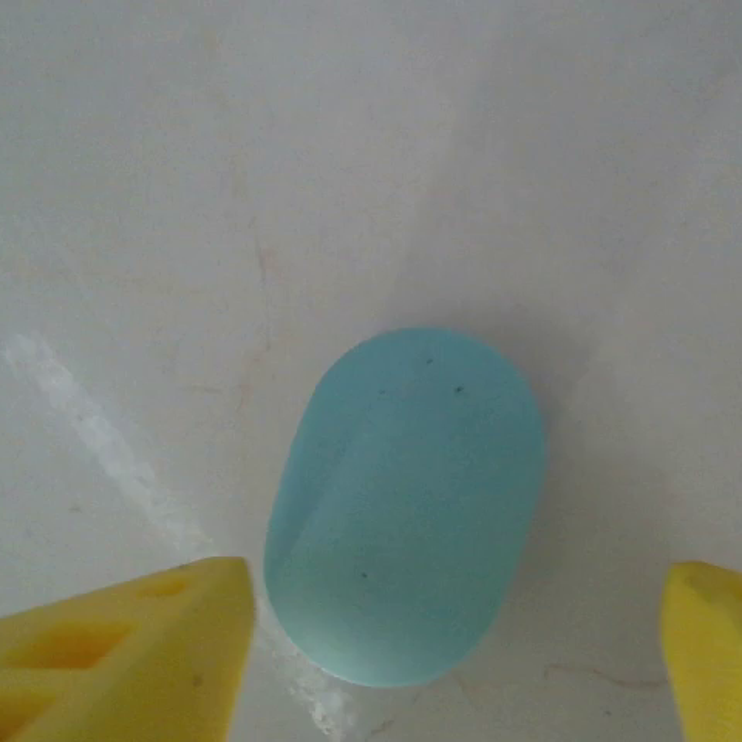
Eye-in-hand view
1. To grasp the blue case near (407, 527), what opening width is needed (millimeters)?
43 mm
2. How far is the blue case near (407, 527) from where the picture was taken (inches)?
3.8 in
